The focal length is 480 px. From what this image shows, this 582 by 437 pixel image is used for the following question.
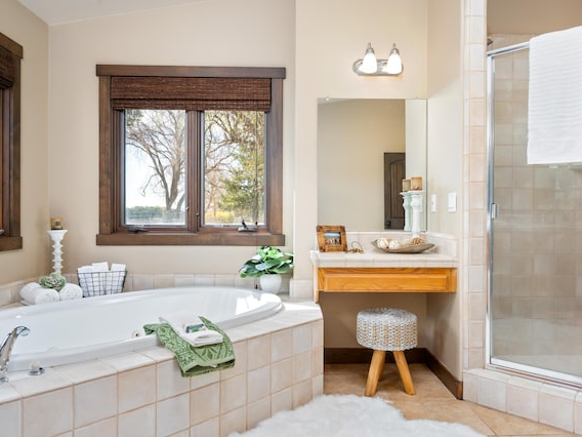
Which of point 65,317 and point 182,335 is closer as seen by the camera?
point 182,335

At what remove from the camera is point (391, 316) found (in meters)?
2.72

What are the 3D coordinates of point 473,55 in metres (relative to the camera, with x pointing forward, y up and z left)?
(2.55, 0.87, -0.98)

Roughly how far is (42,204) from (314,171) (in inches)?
74.1

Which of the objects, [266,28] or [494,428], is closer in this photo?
[494,428]

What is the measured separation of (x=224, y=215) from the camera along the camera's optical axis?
3.56m

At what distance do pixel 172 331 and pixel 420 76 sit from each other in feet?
7.57

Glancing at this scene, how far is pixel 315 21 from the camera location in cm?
316

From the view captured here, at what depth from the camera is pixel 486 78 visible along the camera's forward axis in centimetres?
255

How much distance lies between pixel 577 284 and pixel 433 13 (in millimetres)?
1854

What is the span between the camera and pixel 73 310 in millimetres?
2721

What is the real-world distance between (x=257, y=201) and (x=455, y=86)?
5.24 ft

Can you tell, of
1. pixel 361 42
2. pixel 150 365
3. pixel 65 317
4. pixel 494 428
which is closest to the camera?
pixel 150 365

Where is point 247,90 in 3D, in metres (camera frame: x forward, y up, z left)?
(3.44, 0.91, 0.31)

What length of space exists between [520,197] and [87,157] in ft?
9.28

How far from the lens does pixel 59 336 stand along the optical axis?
262cm

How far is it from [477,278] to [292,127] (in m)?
1.66

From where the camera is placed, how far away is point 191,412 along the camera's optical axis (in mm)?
1881

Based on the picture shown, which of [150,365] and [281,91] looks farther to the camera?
[281,91]

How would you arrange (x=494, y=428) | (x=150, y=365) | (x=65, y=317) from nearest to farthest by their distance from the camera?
(x=150, y=365) → (x=494, y=428) → (x=65, y=317)

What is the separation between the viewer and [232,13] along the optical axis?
345 centimetres

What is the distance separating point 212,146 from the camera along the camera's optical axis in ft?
11.6

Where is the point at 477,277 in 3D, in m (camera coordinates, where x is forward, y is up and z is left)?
(2.56, -0.32, -1.00)
